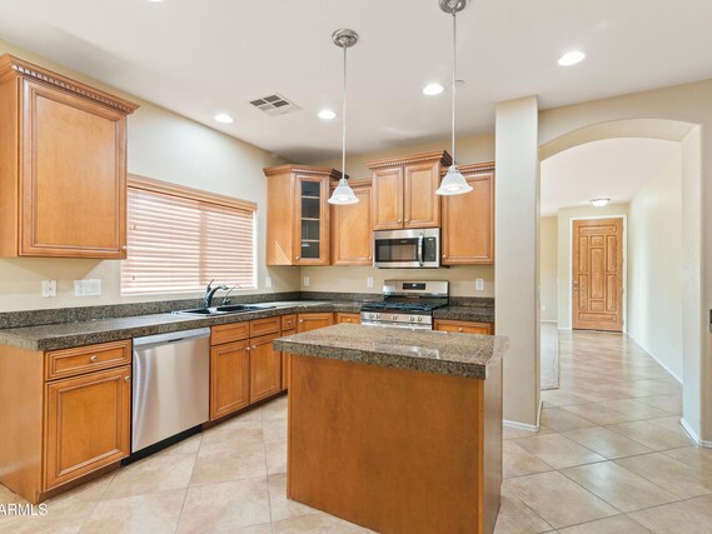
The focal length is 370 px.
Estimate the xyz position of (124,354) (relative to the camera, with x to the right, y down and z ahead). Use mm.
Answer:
(-1505, 569, 2429)

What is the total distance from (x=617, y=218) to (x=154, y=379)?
8780 millimetres

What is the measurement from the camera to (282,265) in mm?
4716

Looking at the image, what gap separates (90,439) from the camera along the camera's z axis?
2260mm

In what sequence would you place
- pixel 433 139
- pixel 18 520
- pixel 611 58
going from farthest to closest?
1. pixel 433 139
2. pixel 611 58
3. pixel 18 520

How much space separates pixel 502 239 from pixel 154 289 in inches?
121

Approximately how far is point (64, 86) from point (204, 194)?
149cm

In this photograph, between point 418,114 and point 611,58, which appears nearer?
point 611,58

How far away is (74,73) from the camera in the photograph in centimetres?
274

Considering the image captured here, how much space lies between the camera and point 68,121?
242 cm

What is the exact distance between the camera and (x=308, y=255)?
453 centimetres

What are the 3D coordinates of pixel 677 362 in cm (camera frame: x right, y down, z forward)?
(386, 114, 445)

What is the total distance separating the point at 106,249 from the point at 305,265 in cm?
251

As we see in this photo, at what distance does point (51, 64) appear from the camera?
2.61m

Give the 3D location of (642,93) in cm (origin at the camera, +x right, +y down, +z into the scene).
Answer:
(229, -139, 296)

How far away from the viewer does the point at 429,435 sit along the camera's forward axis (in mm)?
1683

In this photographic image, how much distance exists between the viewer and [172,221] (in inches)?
139

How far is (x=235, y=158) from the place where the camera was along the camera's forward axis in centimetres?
412

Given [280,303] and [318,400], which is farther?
[280,303]

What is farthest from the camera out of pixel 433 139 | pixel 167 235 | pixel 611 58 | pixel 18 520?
pixel 433 139

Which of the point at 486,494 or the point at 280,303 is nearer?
the point at 486,494

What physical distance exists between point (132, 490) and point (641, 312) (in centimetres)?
769

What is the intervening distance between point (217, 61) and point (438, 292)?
3.01 meters
